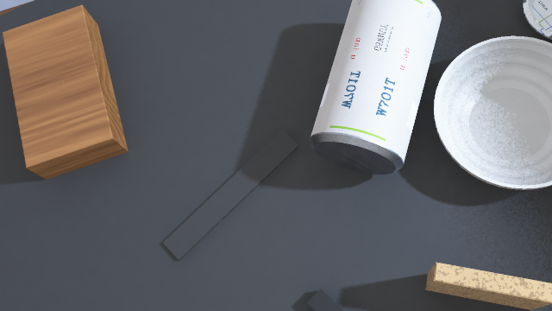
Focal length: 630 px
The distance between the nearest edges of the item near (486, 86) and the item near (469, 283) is 61 millimetres.
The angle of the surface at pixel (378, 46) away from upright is 87 degrees.
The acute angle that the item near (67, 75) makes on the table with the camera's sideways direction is 73 degrees.
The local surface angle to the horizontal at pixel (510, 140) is 0 degrees.
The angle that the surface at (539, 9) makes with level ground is 0 degrees.
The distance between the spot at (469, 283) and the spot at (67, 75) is 325 millimetres.
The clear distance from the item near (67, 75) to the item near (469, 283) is 242 millimetres.
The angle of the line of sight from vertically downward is 20 degrees.
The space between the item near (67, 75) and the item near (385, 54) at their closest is 145 millimetres.
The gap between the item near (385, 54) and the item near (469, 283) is 69 millimetres.
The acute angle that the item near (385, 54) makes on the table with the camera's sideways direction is 73 degrees.
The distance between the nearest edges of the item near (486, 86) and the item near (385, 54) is 9 millimetres.
